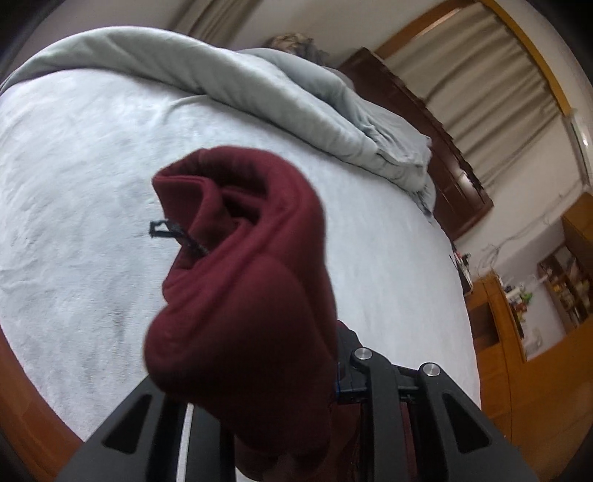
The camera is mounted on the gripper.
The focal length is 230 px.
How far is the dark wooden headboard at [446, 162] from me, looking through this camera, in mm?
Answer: ~1347 mm
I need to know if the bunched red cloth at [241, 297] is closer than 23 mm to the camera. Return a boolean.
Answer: false
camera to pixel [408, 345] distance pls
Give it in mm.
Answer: ~388 mm
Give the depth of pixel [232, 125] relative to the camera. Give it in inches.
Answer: ~16 in
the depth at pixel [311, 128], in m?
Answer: ~0.58 m
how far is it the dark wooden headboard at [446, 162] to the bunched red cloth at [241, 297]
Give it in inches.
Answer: ~74 in
